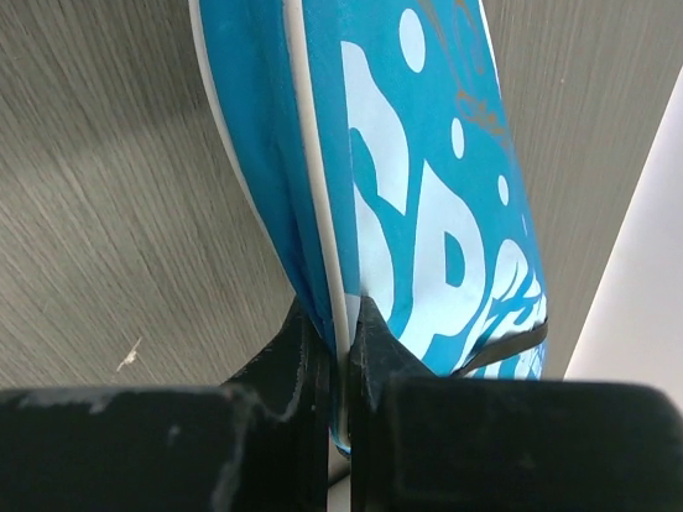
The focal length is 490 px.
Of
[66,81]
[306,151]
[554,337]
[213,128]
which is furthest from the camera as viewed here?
[554,337]

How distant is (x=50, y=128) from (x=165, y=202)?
59 mm

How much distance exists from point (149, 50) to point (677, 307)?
0.767 m

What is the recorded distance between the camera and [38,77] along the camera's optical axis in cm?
17.7

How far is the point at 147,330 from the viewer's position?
0.267m

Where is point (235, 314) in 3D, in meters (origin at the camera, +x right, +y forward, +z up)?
(-0.065, 0.301, -0.036)

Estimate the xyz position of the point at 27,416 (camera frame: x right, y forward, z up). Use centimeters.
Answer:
(-2.1, 3.3, -1.1)

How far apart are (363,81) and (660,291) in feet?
2.293

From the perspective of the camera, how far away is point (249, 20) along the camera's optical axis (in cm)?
11.2

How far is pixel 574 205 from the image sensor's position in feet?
1.734

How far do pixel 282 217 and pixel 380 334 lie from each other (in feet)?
0.122

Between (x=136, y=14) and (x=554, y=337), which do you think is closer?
(x=136, y=14)

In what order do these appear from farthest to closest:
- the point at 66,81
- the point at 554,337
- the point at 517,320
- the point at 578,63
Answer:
the point at 554,337 > the point at 578,63 > the point at 517,320 > the point at 66,81

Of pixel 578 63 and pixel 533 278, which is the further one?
pixel 578 63

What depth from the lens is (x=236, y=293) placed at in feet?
0.960

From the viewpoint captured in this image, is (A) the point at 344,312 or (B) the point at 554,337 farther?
(B) the point at 554,337

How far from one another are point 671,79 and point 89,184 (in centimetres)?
58.1

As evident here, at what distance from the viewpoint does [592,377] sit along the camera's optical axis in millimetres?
908

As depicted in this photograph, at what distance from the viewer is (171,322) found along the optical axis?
0.274m

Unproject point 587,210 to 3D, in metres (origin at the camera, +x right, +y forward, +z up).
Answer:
(0.285, 0.557, 0.052)

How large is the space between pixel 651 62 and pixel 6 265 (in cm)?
55.1

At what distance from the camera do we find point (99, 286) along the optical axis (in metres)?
0.236

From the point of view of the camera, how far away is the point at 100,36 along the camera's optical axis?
18.2 cm
